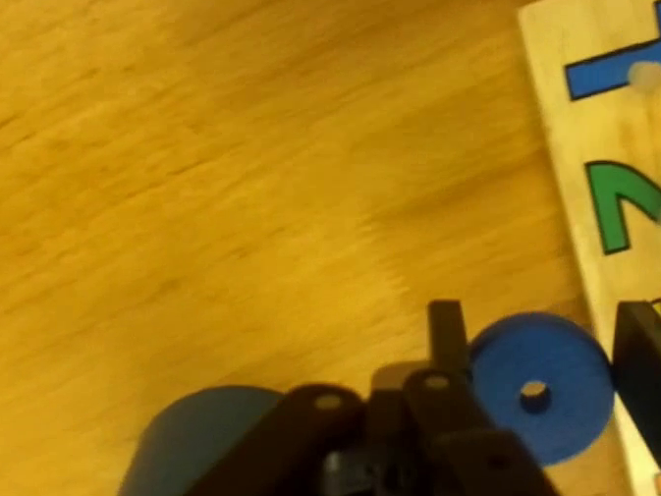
Q: Does the point at [290, 241] sit beyond the 44 cm mark from the camera?
A: No
Q: Depth estimate for the point at [13, 1], please. I need it in cm.
A: 21
Q: Find the distance between the point at [480, 43] and the point at [157, 423]. I need it in cm.
A: 15
